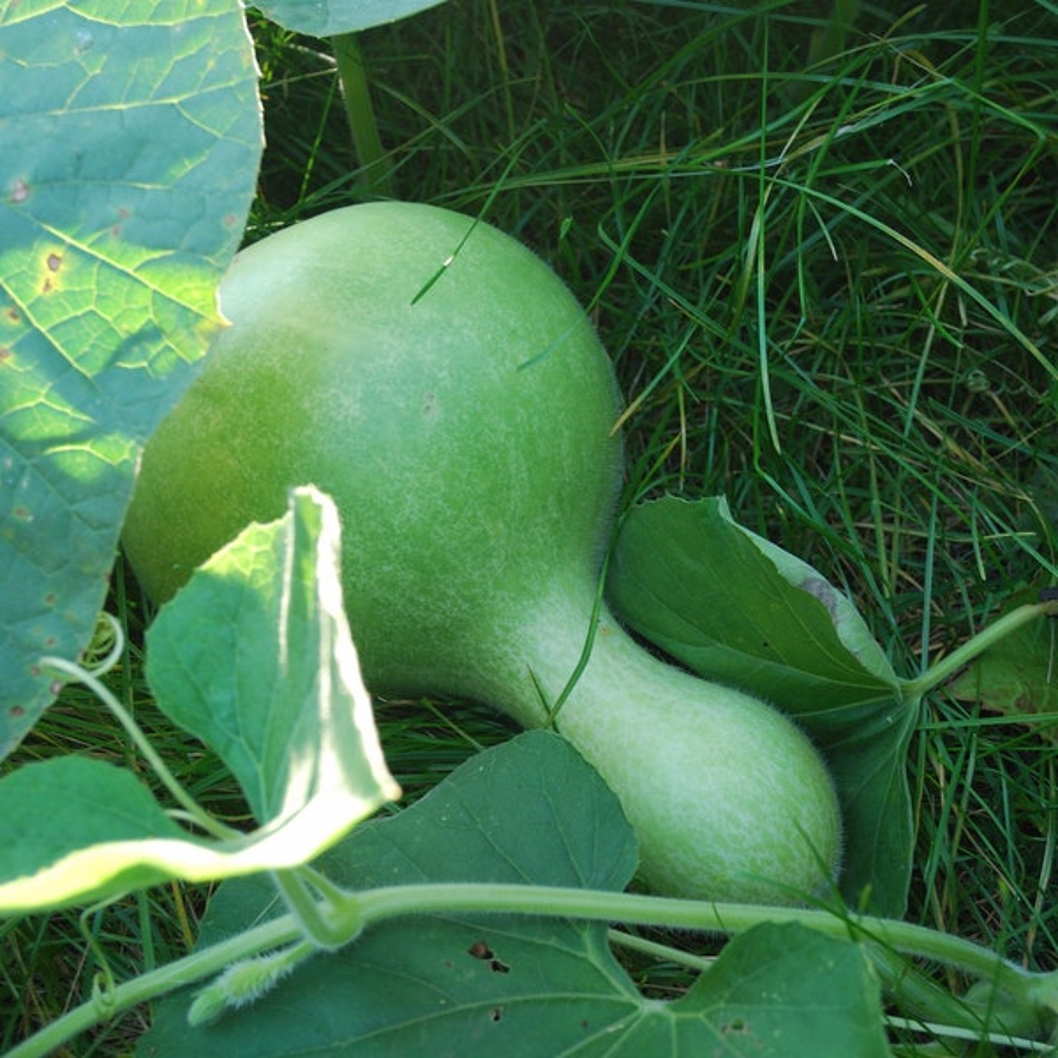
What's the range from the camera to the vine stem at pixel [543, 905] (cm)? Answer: About 68.5 cm
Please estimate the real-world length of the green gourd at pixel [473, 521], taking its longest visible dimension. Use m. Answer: About 0.275 m
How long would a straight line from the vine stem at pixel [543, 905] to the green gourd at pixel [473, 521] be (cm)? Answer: About 14.2 cm
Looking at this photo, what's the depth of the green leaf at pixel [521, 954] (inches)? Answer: About 27.9 in
